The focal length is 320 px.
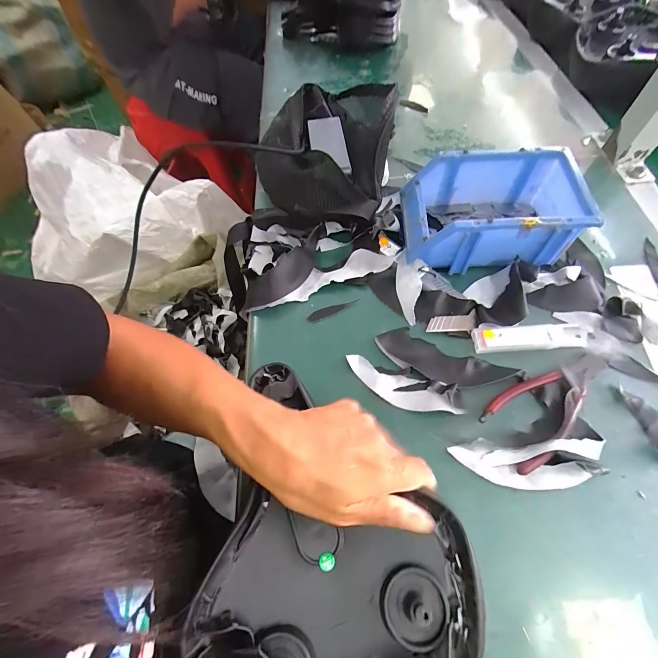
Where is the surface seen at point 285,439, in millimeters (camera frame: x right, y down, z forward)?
(-28, 70, 204)

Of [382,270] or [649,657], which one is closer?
[649,657]

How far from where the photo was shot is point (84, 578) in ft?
0.44

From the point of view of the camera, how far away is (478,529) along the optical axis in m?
0.27

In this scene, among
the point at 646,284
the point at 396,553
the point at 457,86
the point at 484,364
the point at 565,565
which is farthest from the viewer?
the point at 457,86

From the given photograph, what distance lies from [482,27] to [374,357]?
0.88 m

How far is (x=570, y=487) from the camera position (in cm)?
27.1

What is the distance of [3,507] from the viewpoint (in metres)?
0.12

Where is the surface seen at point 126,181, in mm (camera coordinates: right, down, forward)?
(-552, -402, 882)

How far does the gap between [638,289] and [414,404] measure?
290 millimetres

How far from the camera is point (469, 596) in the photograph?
20.4 centimetres

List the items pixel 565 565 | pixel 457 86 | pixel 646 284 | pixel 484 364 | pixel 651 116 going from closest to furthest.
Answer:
pixel 565 565 → pixel 484 364 → pixel 646 284 → pixel 651 116 → pixel 457 86

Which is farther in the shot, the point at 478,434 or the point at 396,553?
the point at 478,434

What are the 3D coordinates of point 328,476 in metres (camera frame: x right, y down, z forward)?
(0.000, 0.089, 0.194)

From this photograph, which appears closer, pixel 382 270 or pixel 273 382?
pixel 273 382

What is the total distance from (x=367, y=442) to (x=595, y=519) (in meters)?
0.21

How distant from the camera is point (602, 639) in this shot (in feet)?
0.75

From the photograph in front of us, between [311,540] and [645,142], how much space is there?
24.41 inches

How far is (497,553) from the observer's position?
0.846 feet

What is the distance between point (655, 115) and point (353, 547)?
1.948 feet

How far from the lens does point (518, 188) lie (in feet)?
1.33

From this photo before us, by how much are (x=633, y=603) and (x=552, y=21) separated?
92.8cm

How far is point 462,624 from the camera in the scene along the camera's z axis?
201 millimetres
